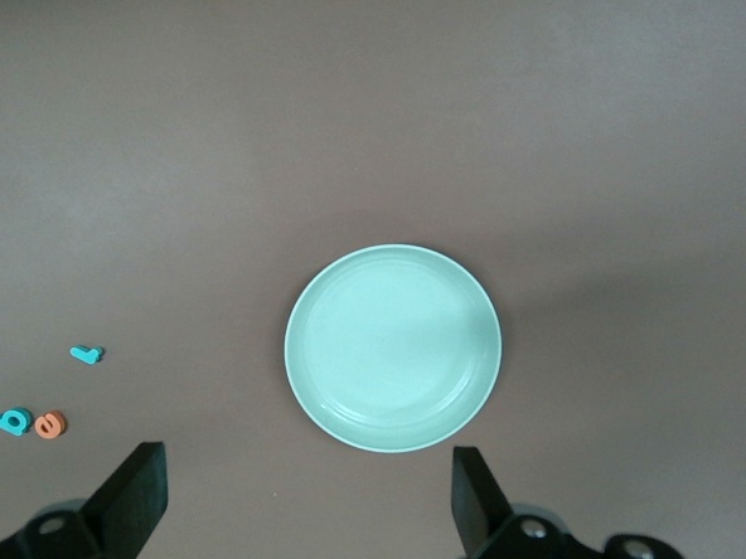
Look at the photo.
After a 20cm push forward along its pointing axis, is the end effector still shy of the blue plate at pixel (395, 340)? Write 1 for yes and 0 for no.
1
Is the blue plate on the gripper's right or left side? Reply in plain English.
Aligning the TCP with the blue plate requires a shift to the right.
